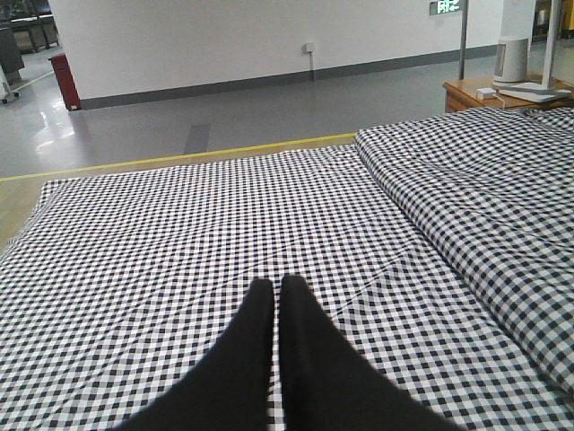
How much more remote from the camera is the spot at pixel [338, 101] than the spot at pixel [432, 341]? Round it.

308 centimetres

which is nearer, the spot at pixel [459, 343] or the spot at pixel [106, 341]

the spot at pixel [459, 343]

How distant is the spot at pixel [338, 101] from the spot at pixel [106, 341]? Round it.

327 centimetres

How far would I have to move to get from the spot at pixel [459, 343] to the spot at pixel [129, 213] in a straight line? Round it.

90 centimetres

For this image, determine the depth of the spot at pixel [114, 358]. Round it.

73 centimetres

Estimate depth: the spot at pixel [129, 213]. Round it.

123 centimetres

how far apart the spot at pixel [432, 341] and the spot at pixel [114, 358]
Round it.

51 centimetres

